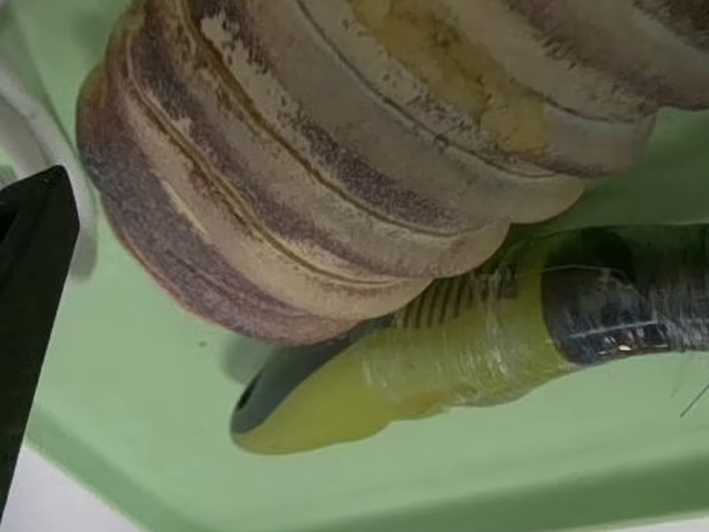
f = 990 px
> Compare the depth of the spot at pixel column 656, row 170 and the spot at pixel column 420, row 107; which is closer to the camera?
the spot at pixel column 420, row 107
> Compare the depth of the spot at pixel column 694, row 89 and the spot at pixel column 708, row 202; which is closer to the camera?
the spot at pixel column 694, row 89
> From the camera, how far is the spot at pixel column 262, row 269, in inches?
about 6.3 inches
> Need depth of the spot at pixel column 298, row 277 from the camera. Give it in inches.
about 6.3 inches
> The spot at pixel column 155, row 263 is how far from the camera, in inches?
about 7.1 inches
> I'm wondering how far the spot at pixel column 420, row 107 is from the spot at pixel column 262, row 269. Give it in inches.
about 1.8 inches
